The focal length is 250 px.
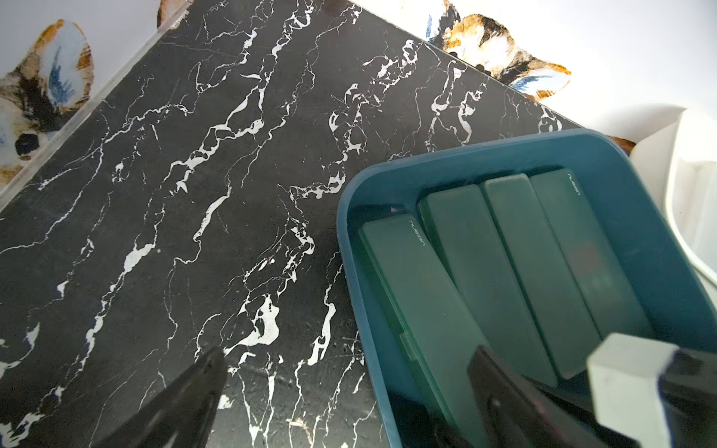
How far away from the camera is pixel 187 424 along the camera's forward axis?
2.83 inches

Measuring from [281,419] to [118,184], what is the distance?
9.64 inches

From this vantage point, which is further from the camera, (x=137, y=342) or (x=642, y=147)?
(x=642, y=147)

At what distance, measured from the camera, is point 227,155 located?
0.861 feet

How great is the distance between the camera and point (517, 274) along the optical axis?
248mm

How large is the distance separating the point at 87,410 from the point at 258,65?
33.8 cm

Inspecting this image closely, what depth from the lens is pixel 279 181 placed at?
0.266 m

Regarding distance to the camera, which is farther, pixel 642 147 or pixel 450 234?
pixel 642 147

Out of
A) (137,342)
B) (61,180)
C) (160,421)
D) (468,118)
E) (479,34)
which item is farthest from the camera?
(479,34)

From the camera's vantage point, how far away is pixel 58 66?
0.252 m

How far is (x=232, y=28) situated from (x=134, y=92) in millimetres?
133

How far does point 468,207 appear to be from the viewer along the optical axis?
0.259m

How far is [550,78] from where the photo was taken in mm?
386

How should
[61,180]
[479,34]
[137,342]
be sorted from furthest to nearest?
[479,34] > [61,180] > [137,342]

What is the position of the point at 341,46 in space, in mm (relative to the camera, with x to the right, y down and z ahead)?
(-12, -217, 338)

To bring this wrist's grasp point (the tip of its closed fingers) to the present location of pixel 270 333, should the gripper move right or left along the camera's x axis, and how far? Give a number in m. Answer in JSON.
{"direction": "left", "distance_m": 0.072}

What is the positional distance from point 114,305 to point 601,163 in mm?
491

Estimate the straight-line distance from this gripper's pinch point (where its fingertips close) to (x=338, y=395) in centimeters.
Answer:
15.9

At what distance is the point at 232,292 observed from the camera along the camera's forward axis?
227 millimetres

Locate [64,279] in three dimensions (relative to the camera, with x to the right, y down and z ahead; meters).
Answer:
(-0.234, 0.047, 0.204)

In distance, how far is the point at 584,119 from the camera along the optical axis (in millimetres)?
412

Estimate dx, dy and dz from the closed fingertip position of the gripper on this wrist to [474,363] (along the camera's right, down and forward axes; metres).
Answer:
(0.048, 0.003, 0.003)

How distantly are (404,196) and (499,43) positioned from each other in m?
0.311

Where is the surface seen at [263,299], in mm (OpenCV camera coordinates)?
(-80, 70, 231)

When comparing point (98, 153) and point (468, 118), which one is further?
point (468, 118)

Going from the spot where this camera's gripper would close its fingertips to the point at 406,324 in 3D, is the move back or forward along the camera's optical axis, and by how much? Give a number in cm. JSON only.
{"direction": "forward", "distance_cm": 10.5}

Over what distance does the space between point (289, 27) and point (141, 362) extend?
37.6 cm
